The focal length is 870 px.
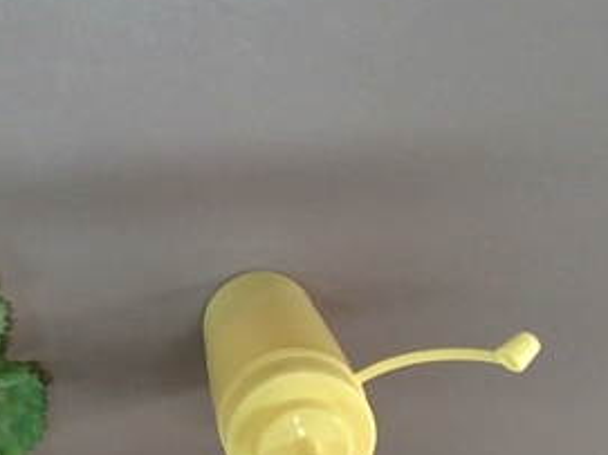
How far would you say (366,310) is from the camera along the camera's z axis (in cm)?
51.6

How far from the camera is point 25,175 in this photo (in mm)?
469

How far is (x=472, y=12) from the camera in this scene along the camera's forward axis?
0.491 metres

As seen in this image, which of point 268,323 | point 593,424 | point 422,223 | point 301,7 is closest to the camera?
point 268,323

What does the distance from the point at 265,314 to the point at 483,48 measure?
191mm

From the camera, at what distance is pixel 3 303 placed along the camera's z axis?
1.562ft

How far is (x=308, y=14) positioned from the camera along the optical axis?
1.566 feet

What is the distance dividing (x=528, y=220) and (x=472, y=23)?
0.114 meters

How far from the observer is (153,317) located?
496 mm

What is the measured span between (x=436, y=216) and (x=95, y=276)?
0.643ft

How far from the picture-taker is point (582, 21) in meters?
0.502

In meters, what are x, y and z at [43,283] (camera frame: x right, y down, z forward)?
(-0.149, 0.032, 0.482)

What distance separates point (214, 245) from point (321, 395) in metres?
0.169

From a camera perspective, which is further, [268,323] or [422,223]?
[422,223]

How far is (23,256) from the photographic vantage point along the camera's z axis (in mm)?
477

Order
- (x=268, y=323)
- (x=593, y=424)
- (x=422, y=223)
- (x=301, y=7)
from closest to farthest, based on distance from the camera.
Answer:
1. (x=268, y=323)
2. (x=301, y=7)
3. (x=422, y=223)
4. (x=593, y=424)

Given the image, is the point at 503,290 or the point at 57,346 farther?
the point at 503,290

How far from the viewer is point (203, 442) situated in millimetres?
517

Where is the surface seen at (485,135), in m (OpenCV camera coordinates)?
(0.097, -0.049, 0.506)

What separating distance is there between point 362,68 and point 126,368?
21.4cm

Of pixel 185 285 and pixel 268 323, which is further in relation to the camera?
pixel 185 285

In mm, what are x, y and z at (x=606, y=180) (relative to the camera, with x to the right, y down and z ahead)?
(166, -24, 522)

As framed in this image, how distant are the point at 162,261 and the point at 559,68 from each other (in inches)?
9.40
